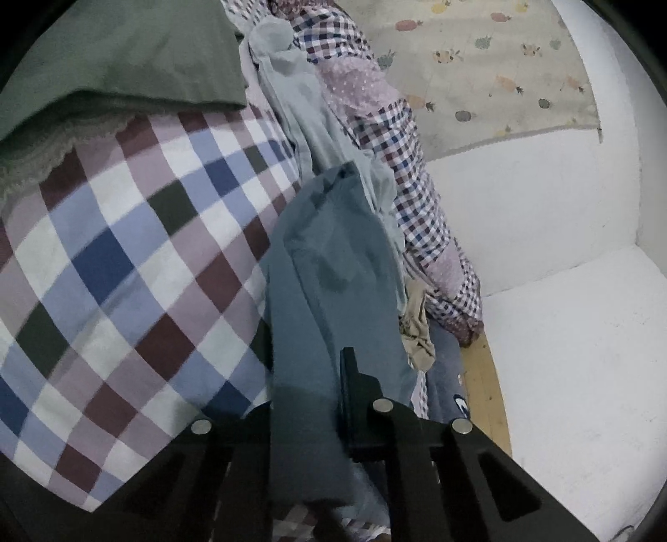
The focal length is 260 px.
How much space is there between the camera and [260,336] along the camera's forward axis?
15.3cm

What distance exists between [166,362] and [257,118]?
21.4cm

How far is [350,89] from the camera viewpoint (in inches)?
24.26

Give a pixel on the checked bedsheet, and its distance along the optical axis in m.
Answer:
(125, 259), 0.087 m

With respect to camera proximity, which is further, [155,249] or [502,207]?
[502,207]

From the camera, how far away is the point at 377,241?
1.205 feet

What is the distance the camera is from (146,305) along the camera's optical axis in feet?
0.310

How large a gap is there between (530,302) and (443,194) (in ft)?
3.281

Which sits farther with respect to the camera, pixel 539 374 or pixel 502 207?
pixel 502 207

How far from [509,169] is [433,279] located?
34.14 inches

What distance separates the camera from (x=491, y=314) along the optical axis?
150.6 cm

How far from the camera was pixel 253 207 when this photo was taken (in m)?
0.168

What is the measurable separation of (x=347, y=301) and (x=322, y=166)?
0.588 feet

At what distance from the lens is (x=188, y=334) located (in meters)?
0.112

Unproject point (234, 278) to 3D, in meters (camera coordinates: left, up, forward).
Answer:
(0.054, 0.006, 0.141)

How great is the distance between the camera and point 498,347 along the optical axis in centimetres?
129.3

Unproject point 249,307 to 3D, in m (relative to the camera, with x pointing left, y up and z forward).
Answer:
(0.047, -0.011, 0.149)

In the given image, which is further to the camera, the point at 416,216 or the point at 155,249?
the point at 416,216
